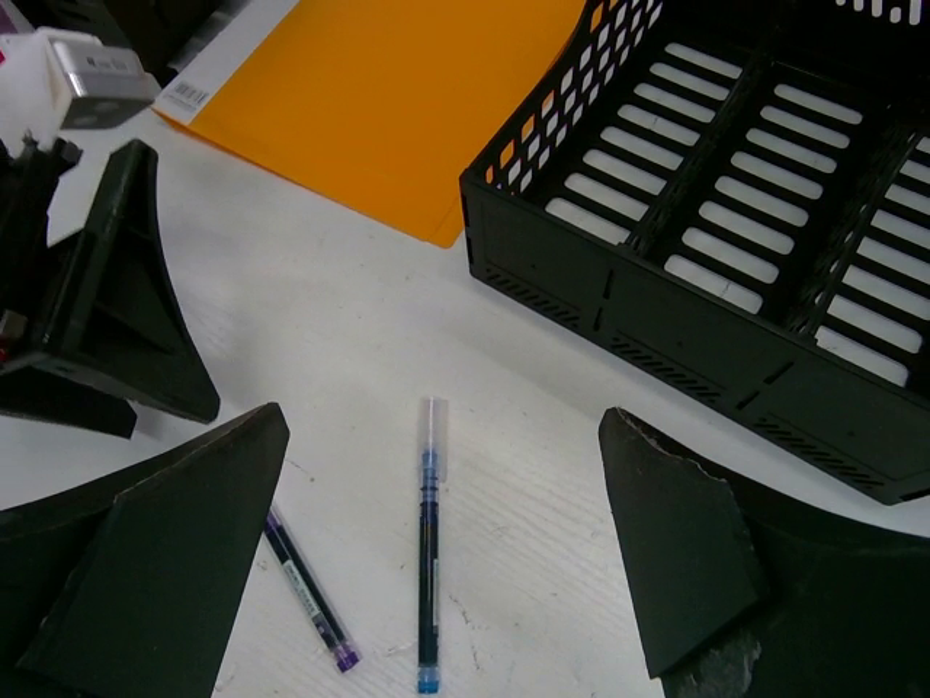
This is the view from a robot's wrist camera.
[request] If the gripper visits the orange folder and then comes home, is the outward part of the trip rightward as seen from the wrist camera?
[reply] no
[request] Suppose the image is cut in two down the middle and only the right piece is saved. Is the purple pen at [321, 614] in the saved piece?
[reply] no
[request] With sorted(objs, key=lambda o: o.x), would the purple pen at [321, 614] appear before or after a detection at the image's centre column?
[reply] before
